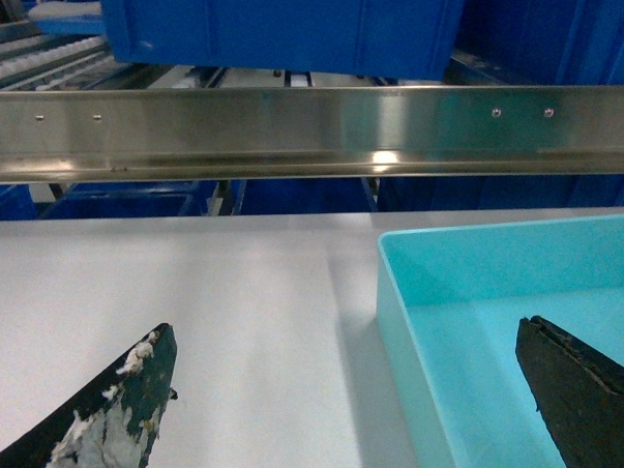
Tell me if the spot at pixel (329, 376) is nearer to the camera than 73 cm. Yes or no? yes
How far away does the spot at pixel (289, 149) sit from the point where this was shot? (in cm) 45.8 cm from the camera.
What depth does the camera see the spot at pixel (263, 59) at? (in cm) I'd estimate 55.6 cm.
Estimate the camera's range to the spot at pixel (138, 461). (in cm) The depth is 8.2 cm.
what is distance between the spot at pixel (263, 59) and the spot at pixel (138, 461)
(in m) My estimate is 0.548 m.
